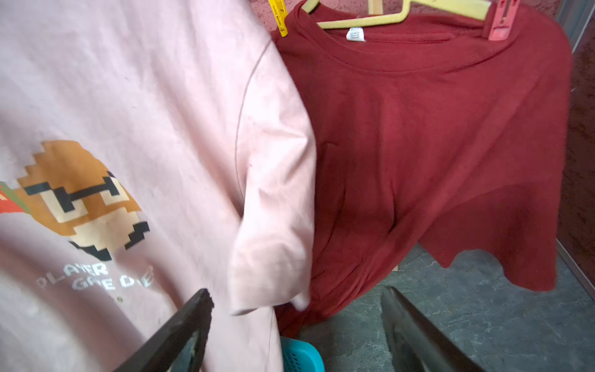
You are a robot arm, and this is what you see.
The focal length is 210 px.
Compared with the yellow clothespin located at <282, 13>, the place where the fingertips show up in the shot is lower.
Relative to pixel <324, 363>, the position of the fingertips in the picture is higher.
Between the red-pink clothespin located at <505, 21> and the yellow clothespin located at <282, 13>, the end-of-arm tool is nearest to the red-pink clothespin.
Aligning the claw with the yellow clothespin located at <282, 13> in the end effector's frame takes 0.9 inches left and 6.5 inches up.
